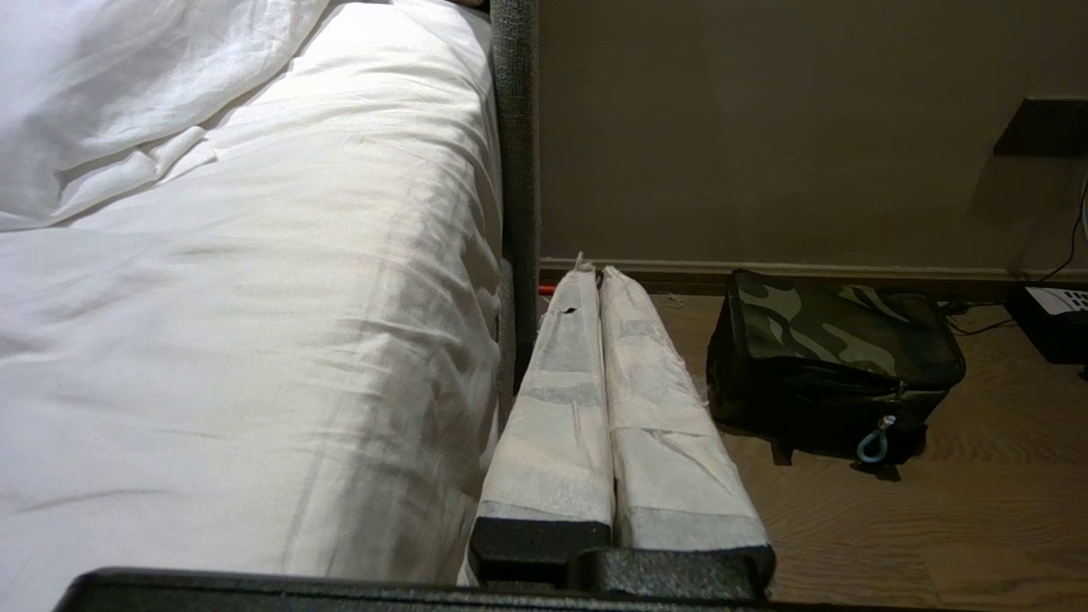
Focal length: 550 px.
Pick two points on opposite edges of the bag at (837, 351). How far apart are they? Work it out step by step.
Physical size ≈ 26.3 cm
Endpoints: (826, 453), (845, 286)
Size in pixels = √((845 − 826)² + (453 − 286)²) = 168 px
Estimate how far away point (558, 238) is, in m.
1.032
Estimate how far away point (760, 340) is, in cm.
78.0
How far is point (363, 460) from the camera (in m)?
0.225
